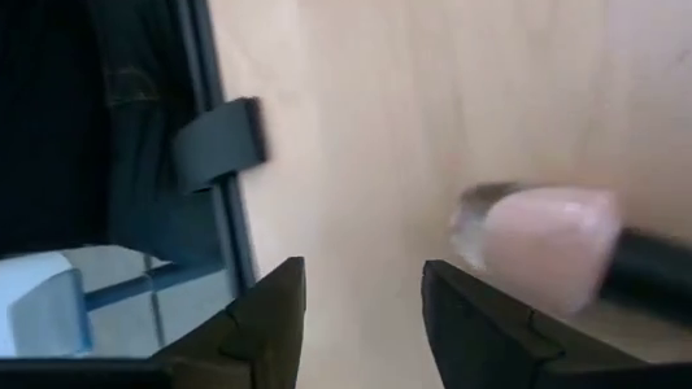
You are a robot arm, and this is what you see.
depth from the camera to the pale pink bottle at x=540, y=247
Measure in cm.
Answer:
9.6 centimeters
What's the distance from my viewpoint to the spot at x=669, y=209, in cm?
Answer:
8.9 centimeters
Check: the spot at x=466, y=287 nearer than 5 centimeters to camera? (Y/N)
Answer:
N
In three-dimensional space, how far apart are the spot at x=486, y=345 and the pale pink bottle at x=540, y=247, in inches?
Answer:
1.3 inches
